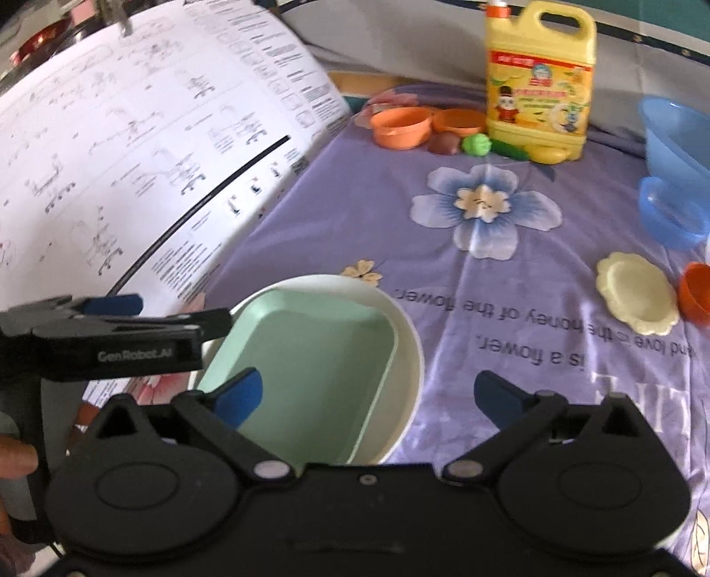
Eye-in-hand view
What's the spatial distance between the point at 559,266 and the white round plate near 406,355, in mm?
About 174 millimeters, straight-line.

what depth is the green square plate near 311,369 at
(Unit: mm)
Maybe 242 millimeters.

the point at 548,62 further than 100 millimeters from cam
Reply YES or NO.
YES

Between the point at 297,273 and the point at 559,266, what's closest to the camera?
The point at 559,266 is the nearer one.

i need the depth for the point at 597,267
(Unit: mm)
Estimated at 262 millimeters.

Is the point at 183,307 more in the foreground than the small yellow flower-shaped plate near 637,293? Reply YES or NO.
NO

